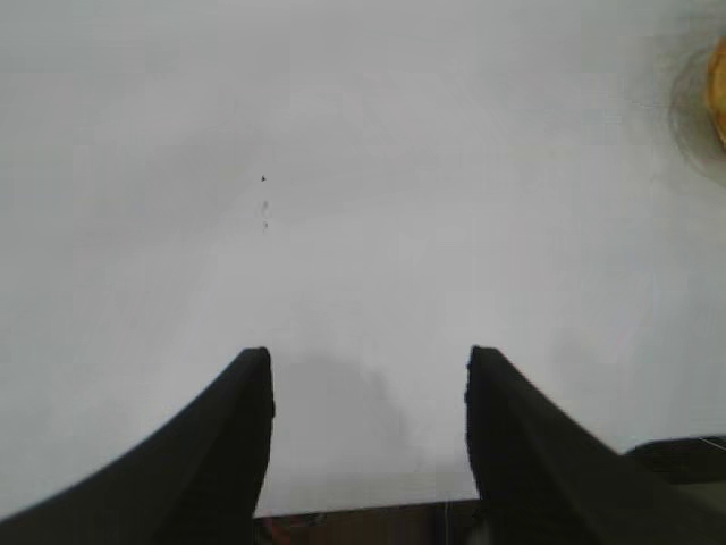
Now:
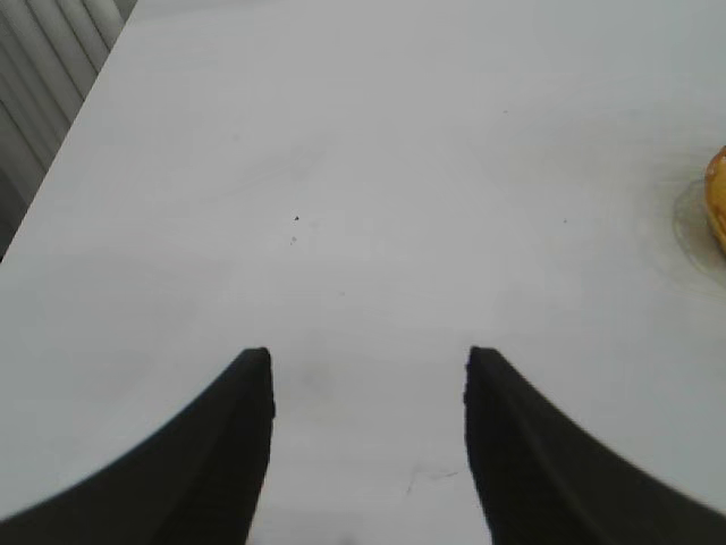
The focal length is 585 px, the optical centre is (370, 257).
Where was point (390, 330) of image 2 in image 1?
[366, 293]
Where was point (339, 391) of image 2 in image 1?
[324, 368]
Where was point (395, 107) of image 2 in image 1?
out of view
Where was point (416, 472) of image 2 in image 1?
[412, 441]
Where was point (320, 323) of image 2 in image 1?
[291, 295]
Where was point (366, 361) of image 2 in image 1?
[346, 331]
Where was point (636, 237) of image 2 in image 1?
[627, 136]
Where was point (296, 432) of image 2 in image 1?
[288, 418]
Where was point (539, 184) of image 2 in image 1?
[513, 79]
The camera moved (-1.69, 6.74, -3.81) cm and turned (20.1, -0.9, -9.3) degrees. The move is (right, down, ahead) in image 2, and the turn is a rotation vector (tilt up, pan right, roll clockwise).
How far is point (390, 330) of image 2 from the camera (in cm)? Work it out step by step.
Match in image 1: (366, 293)
Lens distortion: small
Without the rotation = (366, 293) rotated by (-20.1, 0.9, 9.3) degrees = (351, 511)
Shift in y = 511 - 330 = 181 px
Pixels from centre = 511 - 257 = 254 px
Depth = (focal length * move down - pixels from centre * move ahead) / shift = (585 * 6.74 - 254 * (-3.81)) / 181 = (3942.9 - (-967.74)) / 181 = 4910.64 / 181 = 27.1 cm
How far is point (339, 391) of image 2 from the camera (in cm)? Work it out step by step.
Match in image 1: (324, 368)
Lens distortion: small
Without the rotation = (324, 368) rotated by (-20.1, 0.9, 9.3) degrees = (289, 595)
Shift in y = 595 - 391 = 204 px
Pixels from centre = 595 - 257 = 338 px
Depth = (focal length * move down - pixels from centre * move ahead) / shift = (585 * 6.74 - 338 * (-3.81)) / 204 = (3942.9 - (-1287.78)) / 204 = 5230.68 / 204 = 25.6 cm
